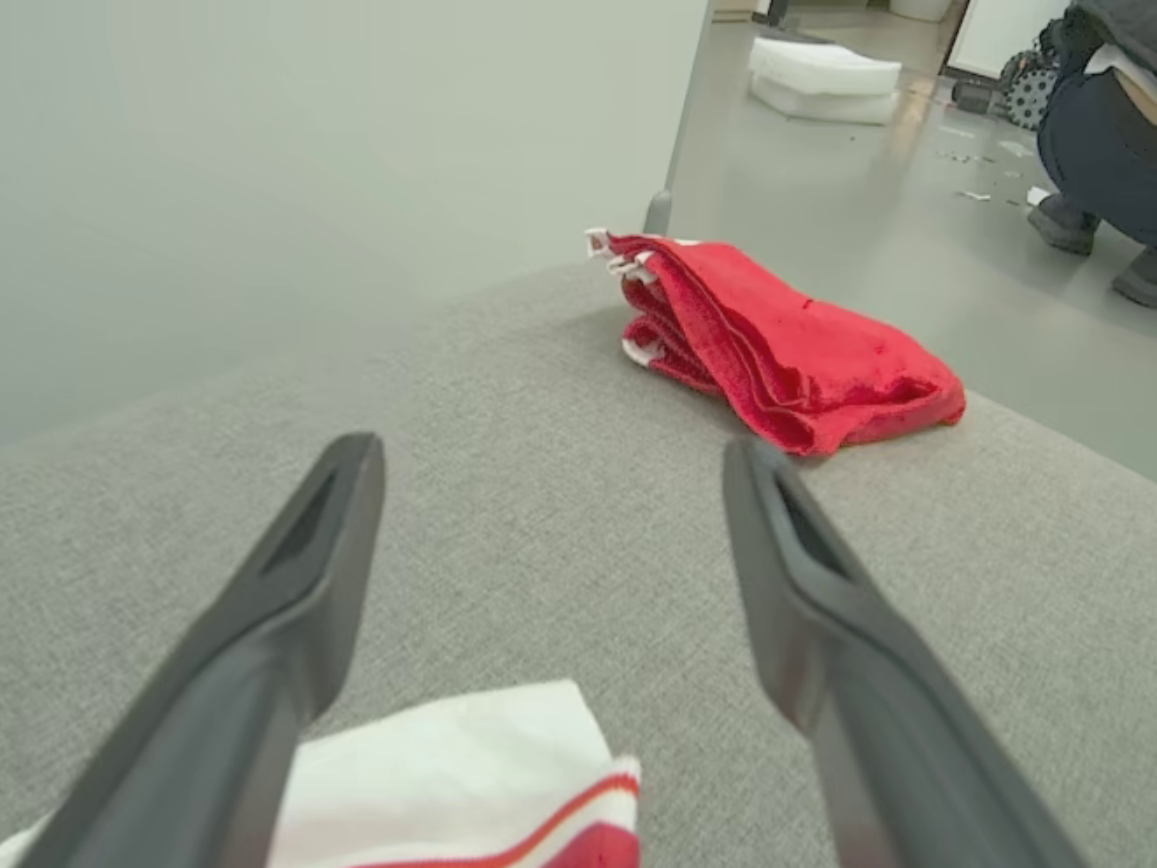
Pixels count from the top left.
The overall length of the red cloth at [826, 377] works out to 0.165 meters.
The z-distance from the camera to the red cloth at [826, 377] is 0.406 meters.
